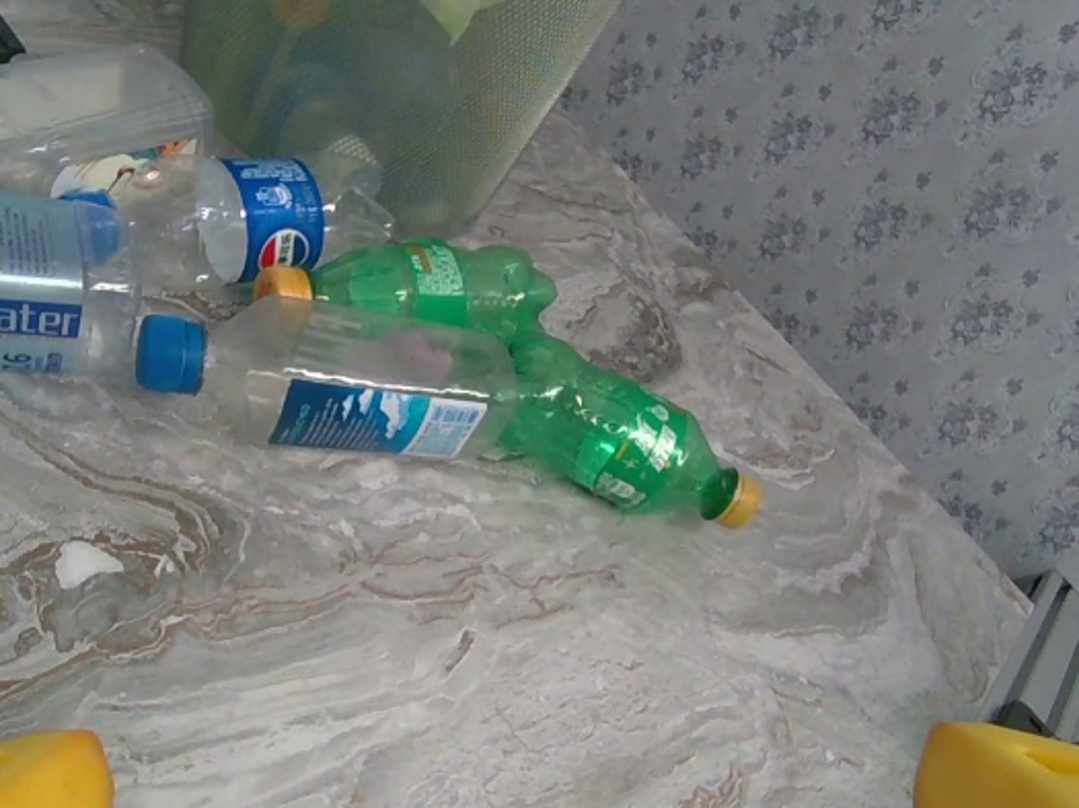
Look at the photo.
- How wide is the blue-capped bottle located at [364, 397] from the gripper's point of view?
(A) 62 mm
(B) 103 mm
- A
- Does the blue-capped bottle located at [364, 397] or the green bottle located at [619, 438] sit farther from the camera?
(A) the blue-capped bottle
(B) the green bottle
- B
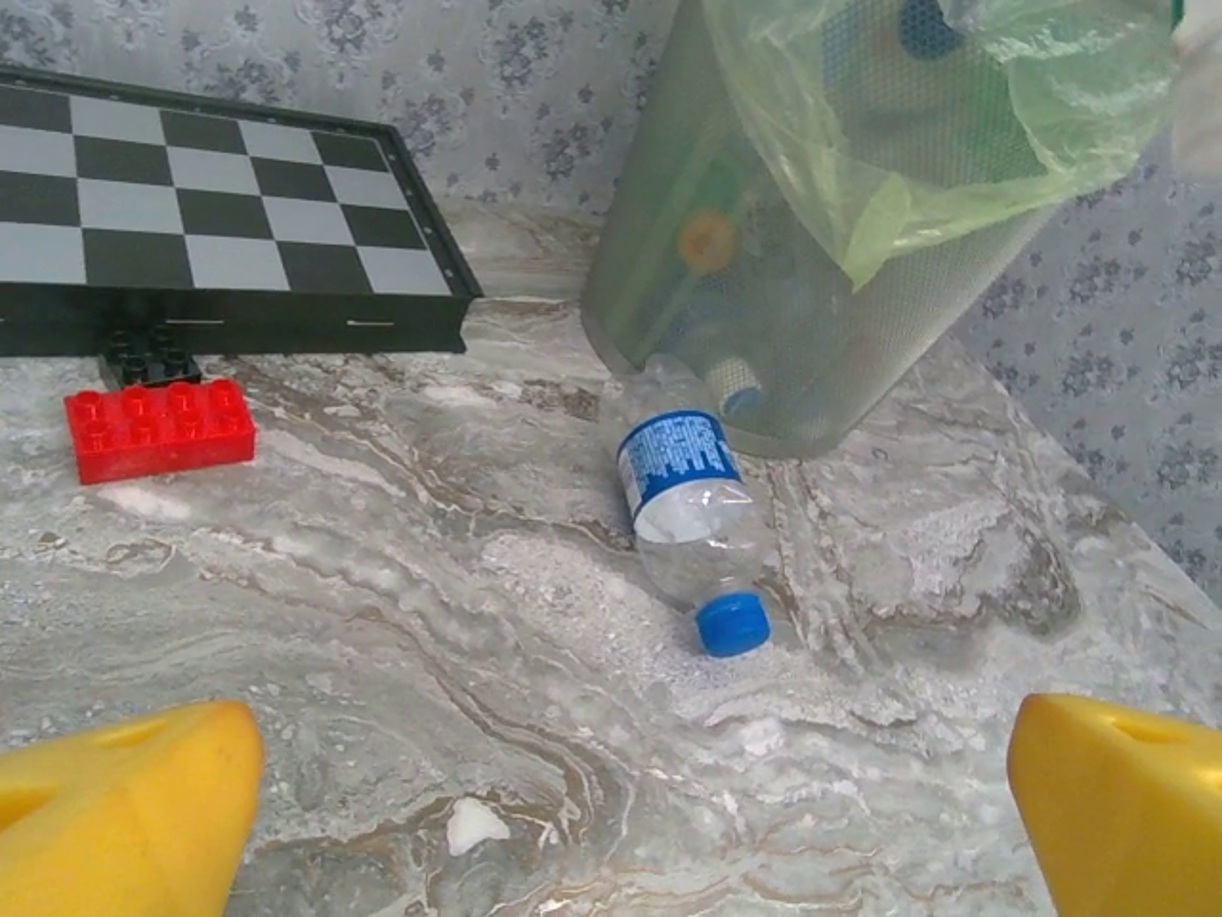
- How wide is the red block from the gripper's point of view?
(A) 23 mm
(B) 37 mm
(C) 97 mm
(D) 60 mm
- B
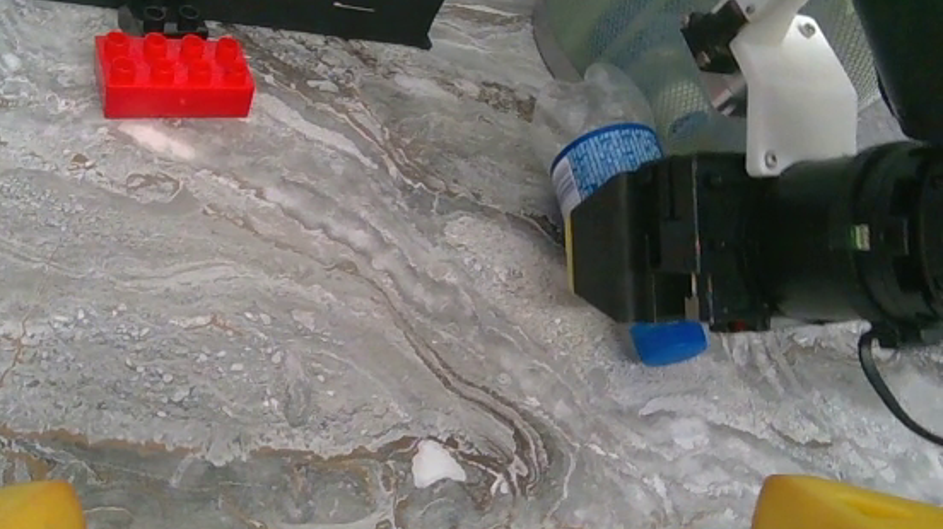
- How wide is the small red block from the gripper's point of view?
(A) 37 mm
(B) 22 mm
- A
